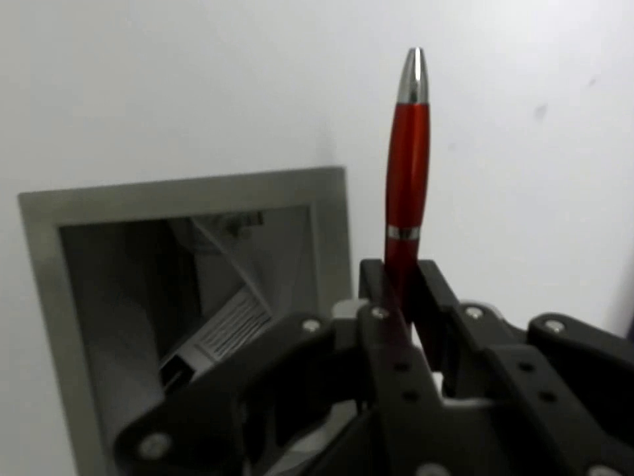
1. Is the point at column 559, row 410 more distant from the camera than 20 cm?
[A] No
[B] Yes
[A] No
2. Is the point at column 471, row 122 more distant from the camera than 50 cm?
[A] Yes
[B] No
[B] No
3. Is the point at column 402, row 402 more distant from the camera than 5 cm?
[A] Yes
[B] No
[A] Yes
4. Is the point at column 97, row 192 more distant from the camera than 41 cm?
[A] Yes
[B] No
[B] No
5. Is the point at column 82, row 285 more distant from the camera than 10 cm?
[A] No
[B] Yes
[B] Yes
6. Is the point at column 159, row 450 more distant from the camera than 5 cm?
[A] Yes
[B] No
[A] Yes
